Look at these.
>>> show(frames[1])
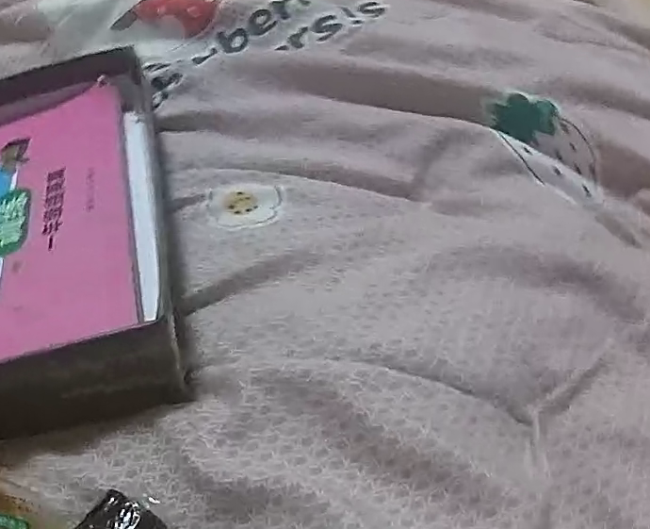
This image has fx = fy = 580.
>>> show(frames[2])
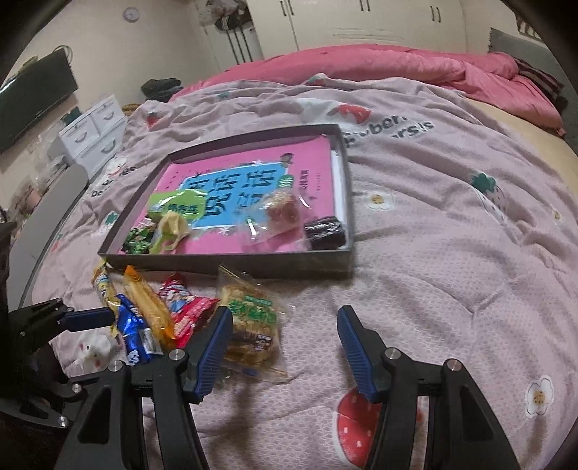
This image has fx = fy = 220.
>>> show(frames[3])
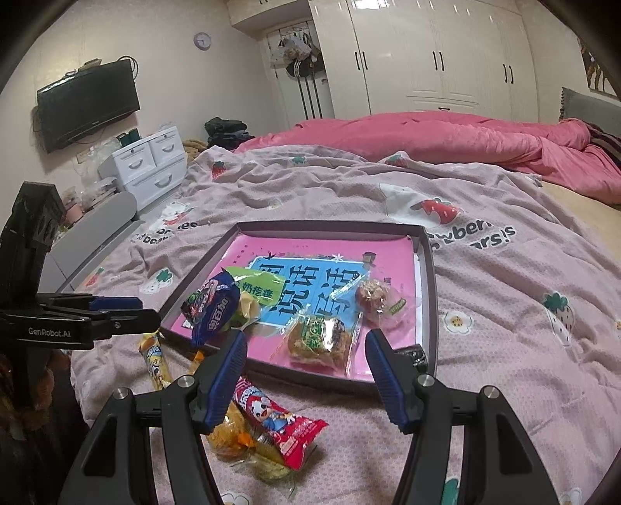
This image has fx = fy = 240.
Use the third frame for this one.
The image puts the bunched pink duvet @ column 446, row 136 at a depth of 54.1 centimetres.
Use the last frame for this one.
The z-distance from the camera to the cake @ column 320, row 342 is 19.6 centimetres.
